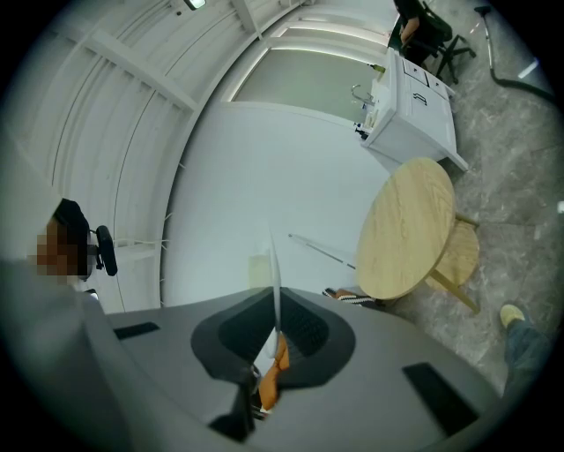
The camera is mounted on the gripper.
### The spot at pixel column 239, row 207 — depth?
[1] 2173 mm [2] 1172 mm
2

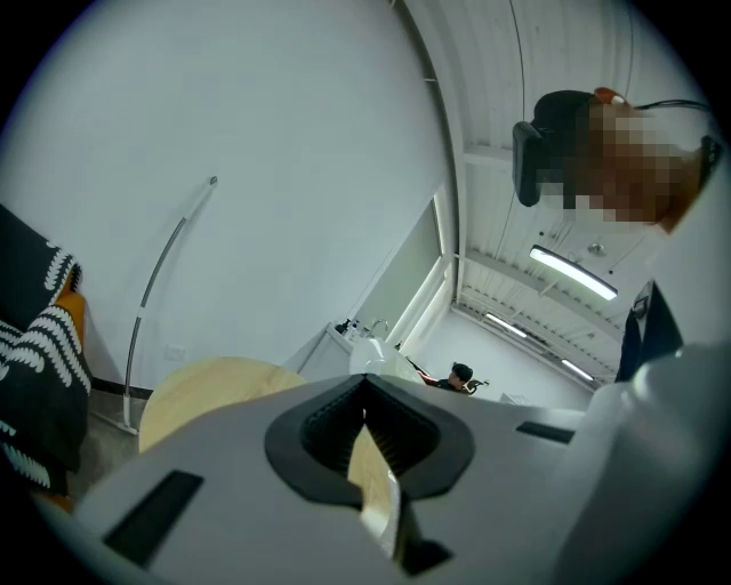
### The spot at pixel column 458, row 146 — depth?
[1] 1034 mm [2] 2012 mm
1

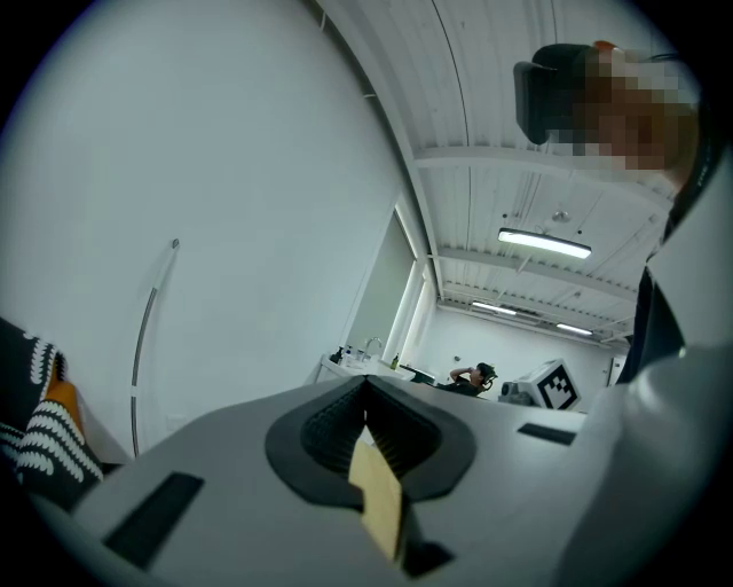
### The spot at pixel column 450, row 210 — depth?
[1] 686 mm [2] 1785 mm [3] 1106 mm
2

